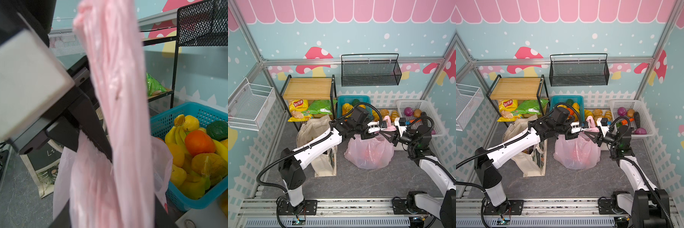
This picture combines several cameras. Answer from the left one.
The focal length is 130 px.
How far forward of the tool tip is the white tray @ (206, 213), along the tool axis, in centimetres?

9.9 centimetres

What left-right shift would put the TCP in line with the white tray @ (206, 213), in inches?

8.6 inches right

